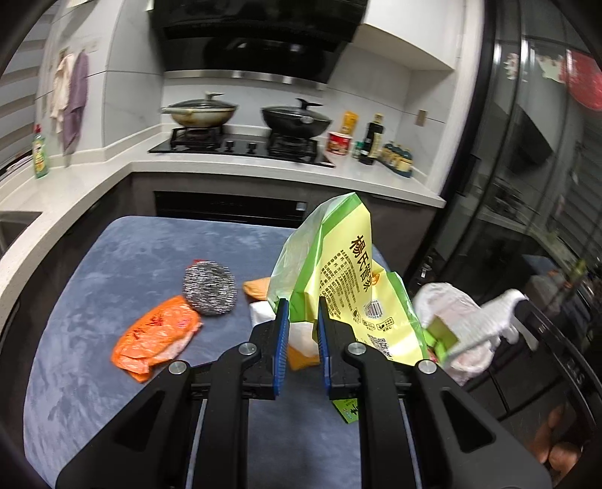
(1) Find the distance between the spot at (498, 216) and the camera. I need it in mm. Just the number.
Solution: 672
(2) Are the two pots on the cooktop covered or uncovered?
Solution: Covered with lids
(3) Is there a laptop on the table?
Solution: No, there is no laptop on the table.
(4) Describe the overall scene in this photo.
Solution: A kitchen is seen from above a blue-grey table, with two black gripper fingers with blue tips reaching in from the bottom. On the table are crumpled packaging and a metallic scrubber, and a green and yellow bag is near the gripper. Behind it, a pale countertop runs along the wall, with pots on a black cooktop and some bottles.
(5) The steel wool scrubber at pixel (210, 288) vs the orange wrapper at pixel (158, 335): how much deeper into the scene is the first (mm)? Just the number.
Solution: 75
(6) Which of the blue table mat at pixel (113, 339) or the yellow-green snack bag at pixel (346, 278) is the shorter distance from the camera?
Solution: yellow-green snack bag
